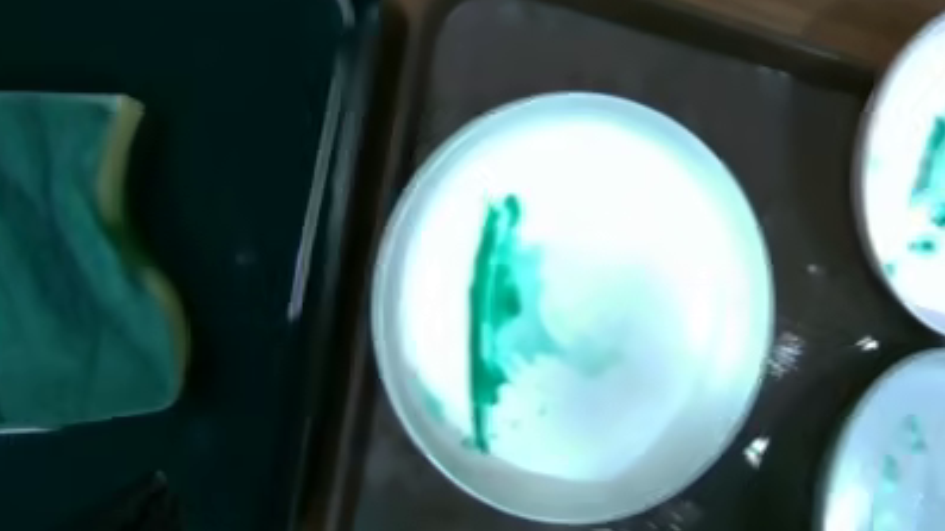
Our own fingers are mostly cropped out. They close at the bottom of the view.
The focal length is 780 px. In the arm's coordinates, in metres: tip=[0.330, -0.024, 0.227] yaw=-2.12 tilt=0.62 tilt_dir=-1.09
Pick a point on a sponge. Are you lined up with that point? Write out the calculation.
Sponge: pixel (46, 260)
Spot straight below the gripper: (365, 354)
Gap right in the image ~ -0.107 m
Gap up in the image ~ 0.035 m
Image right, in the arm's axes = (cos(yaw), sin(yaw)) = (cos(-2.12), sin(-2.12)) = (-0.522, -0.853)
Image up, in the arm's axes = (-sin(yaw), cos(yaw)) = (0.853, -0.522)
Move = gap right * image right + gap up * image up = -0.107 * (-0.522, -0.853) + 0.035 * (0.853, -0.522) = (0.086, 0.073) m
New position = tip + move = (0.330, -0.024) + (0.086, 0.073) = (0.416, 0.049) m
Distance to move = sqrt(0.086**2 + 0.073**2) = 0.113 m
Lined up (within 0.02 m)? 0.113 >= 0.02, so no
